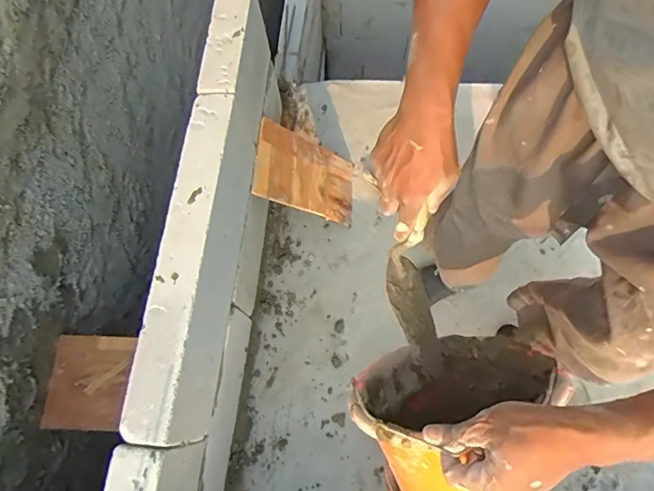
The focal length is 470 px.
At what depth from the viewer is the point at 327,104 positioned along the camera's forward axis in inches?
54.26

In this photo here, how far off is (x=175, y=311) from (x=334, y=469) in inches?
22.88

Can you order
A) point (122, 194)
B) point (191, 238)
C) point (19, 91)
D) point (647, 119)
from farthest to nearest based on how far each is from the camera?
point (122, 194) → point (19, 91) → point (191, 238) → point (647, 119)

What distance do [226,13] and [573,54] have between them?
2.250 feet

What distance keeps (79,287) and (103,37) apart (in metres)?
0.685

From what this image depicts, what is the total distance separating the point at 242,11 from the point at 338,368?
2.664ft

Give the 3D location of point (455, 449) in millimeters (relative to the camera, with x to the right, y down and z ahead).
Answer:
(116, 184, 421)

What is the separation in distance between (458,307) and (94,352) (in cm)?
88.3

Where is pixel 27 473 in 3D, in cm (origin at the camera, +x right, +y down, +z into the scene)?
(-63.7, 48.4, 99.2)

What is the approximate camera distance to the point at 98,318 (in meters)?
1.283

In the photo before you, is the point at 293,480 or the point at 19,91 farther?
the point at 293,480

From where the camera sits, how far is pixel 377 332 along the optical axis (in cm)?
115.9

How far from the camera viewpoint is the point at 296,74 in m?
1.453

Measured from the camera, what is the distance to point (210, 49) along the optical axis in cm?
90.3

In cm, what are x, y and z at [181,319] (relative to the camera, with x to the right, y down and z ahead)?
(-22.4, 11.4, 72.0)

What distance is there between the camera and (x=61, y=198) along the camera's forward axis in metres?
1.102

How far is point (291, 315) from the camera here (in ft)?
3.828

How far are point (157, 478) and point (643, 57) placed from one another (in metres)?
0.721

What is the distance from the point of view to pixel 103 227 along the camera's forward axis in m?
1.308

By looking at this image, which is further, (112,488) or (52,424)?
(52,424)

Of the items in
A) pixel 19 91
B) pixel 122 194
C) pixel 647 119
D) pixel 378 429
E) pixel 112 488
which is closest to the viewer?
pixel 647 119

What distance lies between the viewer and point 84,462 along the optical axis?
1.224m
